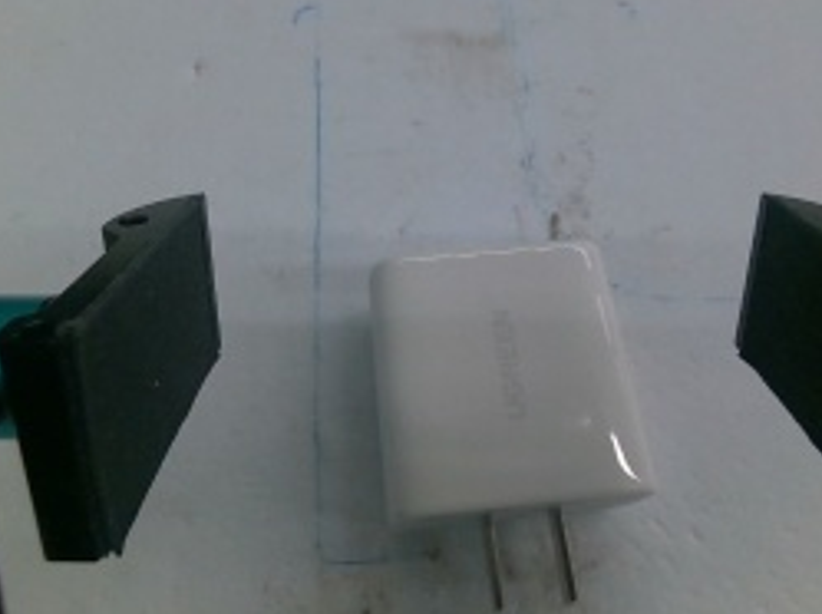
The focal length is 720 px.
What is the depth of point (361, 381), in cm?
15.6
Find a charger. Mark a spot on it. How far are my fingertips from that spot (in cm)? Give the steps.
Where the fingertips would meet: pixel (477, 278), depth ≈ 11.4 cm
Charger: pixel (506, 391), depth ≈ 12.7 cm
Ahead = object depth − fingertip depth = 12.7 − 11.4 = 1.3 cm
Right of the fingertips ≈ 0.6 cm
Down from the fingertips ≈ 2.1 cm
Straight-line distance = √(ahead² + right² + down²) = √(1.3² + 0.6² + 2.1²) = 2.5 cm
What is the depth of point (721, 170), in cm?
18.3
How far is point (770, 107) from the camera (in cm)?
19.3
